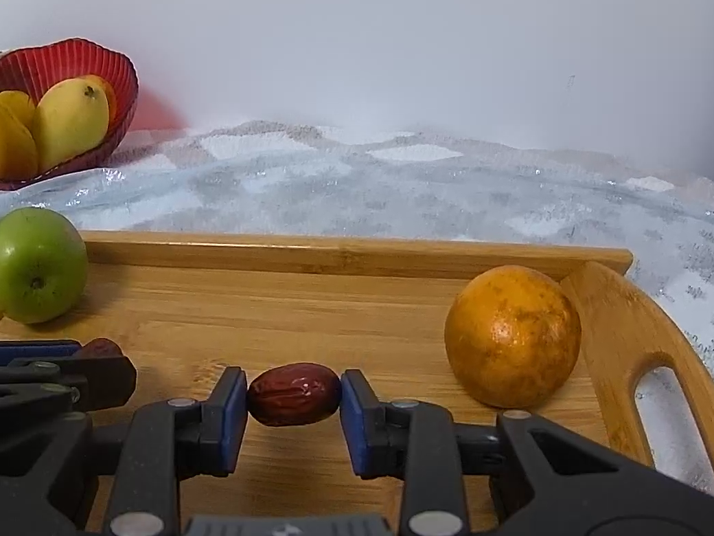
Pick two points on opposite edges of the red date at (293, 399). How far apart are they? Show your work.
Physical span: about 1.7 cm
Edges: (291, 364), (295, 425)
Span in pixels = sqrt((295 - 291)^2 + (425 - 364)^2) = 61 px
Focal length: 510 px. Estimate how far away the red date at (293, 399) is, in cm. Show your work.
Depth = focal length * physical span / span in pixels = 510 * 1.7 / 61 = 14.2 cm
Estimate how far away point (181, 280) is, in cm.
27.0
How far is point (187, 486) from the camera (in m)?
0.167
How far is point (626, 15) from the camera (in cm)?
42.5
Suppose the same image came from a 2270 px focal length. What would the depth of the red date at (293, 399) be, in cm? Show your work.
Depth = focal length * physical span / span in pixels = 2270 * 1.7 / 61 = 63.3 cm
